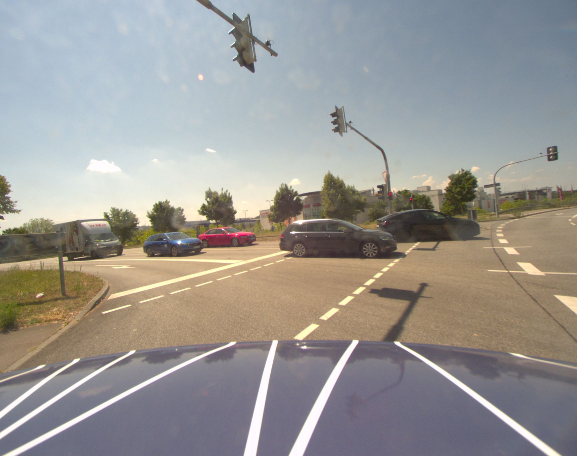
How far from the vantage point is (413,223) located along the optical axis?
12091 mm

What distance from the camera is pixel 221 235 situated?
1649 centimetres

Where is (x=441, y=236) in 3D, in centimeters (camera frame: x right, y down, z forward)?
(727, 38, 1187)

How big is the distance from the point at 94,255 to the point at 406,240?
21874mm

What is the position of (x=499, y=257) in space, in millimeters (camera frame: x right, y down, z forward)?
(7225, 1008, 8670)

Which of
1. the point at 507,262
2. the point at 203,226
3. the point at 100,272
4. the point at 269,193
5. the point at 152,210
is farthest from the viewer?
the point at 203,226

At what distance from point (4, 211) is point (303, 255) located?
2091 cm

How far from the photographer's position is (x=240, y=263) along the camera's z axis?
9976mm

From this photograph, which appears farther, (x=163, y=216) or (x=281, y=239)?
(x=163, y=216)

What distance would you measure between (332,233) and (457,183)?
4220 centimetres

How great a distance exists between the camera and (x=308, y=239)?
30.5ft

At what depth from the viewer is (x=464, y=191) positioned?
41407 mm

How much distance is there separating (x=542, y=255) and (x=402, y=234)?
4608 millimetres

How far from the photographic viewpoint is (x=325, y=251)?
29.4 feet

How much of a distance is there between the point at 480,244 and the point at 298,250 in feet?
29.0

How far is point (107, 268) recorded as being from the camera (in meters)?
12.1

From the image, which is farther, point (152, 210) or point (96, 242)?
point (152, 210)

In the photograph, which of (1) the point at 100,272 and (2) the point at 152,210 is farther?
(2) the point at 152,210

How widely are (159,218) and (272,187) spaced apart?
24503mm

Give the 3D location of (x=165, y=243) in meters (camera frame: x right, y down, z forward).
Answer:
(-7.44, 0.95, 13.85)

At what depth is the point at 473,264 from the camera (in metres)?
7.70

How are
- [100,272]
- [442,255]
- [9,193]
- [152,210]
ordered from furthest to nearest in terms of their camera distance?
[152,210]
[9,193]
[100,272]
[442,255]

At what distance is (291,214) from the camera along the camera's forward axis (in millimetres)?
40976
